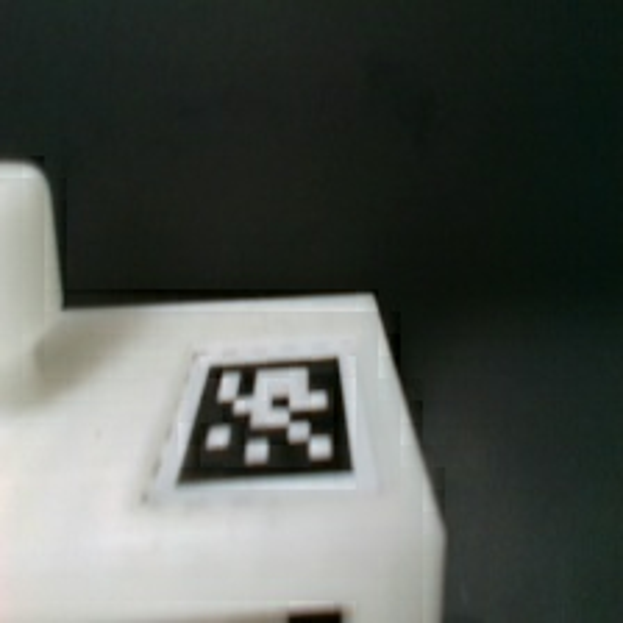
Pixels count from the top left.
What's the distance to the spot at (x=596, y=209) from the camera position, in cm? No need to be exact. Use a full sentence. The camera sees the spot at (x=596, y=209) at a depth of 9 cm.
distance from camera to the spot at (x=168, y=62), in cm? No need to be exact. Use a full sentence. The spot at (x=168, y=62) is at a depth of 8 cm.
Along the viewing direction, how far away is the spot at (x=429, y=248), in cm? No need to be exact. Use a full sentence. From the lens, the spot at (x=429, y=248) is about 9 cm away.
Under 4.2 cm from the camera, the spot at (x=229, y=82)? no
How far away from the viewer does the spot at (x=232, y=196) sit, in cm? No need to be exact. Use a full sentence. The z-distance from the camera to the spot at (x=232, y=196) is 9 cm.
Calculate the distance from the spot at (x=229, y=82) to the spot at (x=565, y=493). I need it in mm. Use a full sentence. Between the spot at (x=229, y=82) and the spot at (x=565, y=493), the distance is 86 mm.
